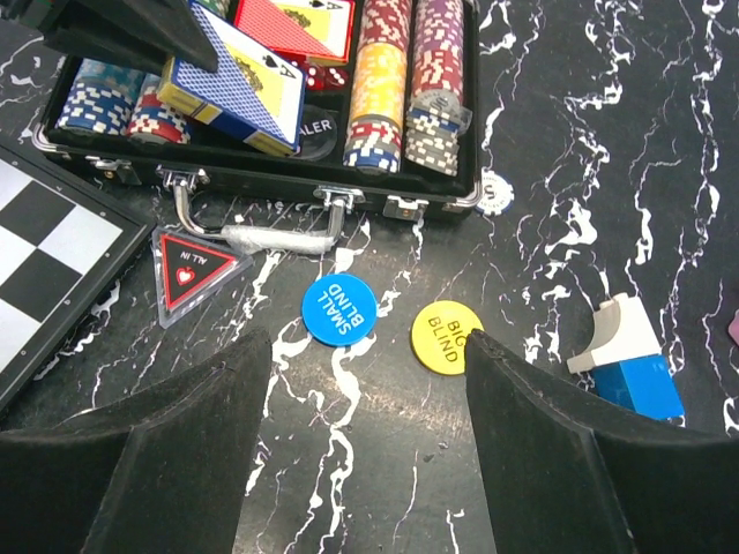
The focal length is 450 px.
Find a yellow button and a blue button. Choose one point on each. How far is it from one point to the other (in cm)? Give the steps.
Yellow button: at (446, 330), depth ~ 30.5 cm
Blue button: at (338, 308), depth ~ 30.2 cm
Gap across the image ~ 7.3 cm
Depth gap = 30.5 - 30.2 = 0.3 cm
Total distance = sqrt(gap across the image**2 + depth gap**2) = sqrt(7.3**2 + 0.3**2) = 7.3 cm
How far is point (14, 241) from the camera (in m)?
0.277
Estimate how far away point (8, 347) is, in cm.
25.6
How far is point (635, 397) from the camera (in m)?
0.275
